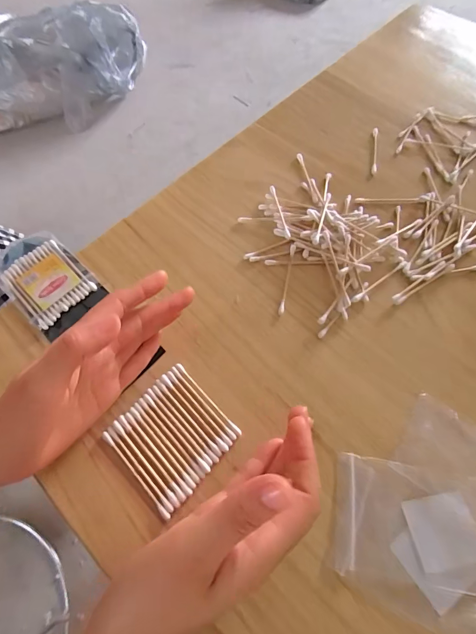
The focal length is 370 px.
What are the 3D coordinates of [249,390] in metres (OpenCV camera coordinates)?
(0.008, 0.054, 0.289)

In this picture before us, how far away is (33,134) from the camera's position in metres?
1.074

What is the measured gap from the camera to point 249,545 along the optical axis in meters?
0.191

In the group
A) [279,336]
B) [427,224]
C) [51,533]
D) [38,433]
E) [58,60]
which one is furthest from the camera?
[58,60]

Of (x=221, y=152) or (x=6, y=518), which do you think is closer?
(x=221, y=152)

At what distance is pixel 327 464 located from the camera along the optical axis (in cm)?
27.2

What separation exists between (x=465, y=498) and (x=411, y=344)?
107mm

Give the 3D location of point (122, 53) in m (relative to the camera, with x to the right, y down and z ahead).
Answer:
(-0.374, -0.861, 1.118)

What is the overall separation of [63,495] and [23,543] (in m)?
0.533

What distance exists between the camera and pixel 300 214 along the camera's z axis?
343 millimetres

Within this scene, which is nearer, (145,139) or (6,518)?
(6,518)

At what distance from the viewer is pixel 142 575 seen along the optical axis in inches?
7.23

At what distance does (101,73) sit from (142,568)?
1.279 metres

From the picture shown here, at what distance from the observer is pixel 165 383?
282 millimetres

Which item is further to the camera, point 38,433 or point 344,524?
point 344,524

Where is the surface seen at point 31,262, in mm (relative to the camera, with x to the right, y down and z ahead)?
(-182, -49, 313)

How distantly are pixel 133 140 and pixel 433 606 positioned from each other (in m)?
1.148

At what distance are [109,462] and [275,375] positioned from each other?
5.25 inches

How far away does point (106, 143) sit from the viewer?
1.050m

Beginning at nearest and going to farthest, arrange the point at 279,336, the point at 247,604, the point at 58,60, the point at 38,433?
the point at 38,433, the point at 247,604, the point at 279,336, the point at 58,60

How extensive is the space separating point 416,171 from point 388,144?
43 mm

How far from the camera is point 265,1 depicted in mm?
1527

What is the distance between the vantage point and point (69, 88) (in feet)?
3.312
